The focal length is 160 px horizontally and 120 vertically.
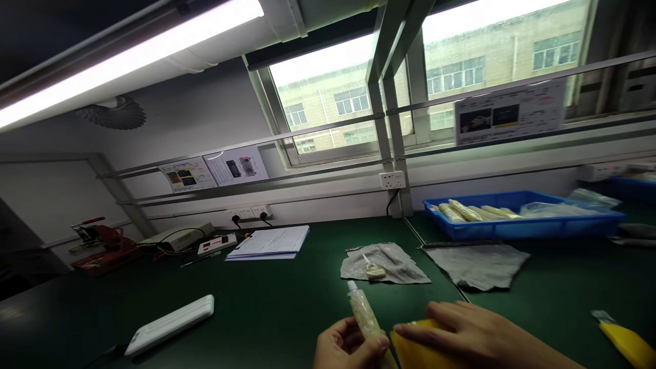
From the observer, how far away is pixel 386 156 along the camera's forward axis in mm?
635

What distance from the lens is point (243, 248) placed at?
0.692 meters

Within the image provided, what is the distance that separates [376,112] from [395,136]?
5.35 inches

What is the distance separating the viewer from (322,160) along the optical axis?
827 millimetres

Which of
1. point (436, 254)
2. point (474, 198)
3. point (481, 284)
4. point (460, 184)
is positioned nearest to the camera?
point (481, 284)

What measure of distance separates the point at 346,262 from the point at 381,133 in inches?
23.79

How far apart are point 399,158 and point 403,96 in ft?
1.351

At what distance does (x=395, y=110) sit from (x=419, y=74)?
0.268m

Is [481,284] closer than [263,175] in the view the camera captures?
Yes

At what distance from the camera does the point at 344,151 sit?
0.806 meters

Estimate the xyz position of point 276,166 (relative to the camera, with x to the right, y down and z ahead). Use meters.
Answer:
(-0.242, -0.128, 0.787)

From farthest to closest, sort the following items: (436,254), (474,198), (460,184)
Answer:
(460,184) > (474,198) > (436,254)

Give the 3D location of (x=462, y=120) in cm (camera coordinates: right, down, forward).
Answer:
(46.4, -29.4, 54.1)

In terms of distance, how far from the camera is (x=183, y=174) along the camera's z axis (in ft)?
2.710

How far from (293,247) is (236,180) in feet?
1.610

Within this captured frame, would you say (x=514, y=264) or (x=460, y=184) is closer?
(x=514, y=264)

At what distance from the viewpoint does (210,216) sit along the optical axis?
3.127ft

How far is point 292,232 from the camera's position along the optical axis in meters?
0.755

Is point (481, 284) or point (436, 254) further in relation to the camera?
point (436, 254)

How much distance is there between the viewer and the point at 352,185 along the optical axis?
77.2 cm

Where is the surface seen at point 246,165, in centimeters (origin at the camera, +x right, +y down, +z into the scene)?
(-36.7, -12.6, 74.5)

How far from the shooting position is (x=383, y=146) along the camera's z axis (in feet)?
2.045

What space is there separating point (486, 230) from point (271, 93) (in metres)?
1.070
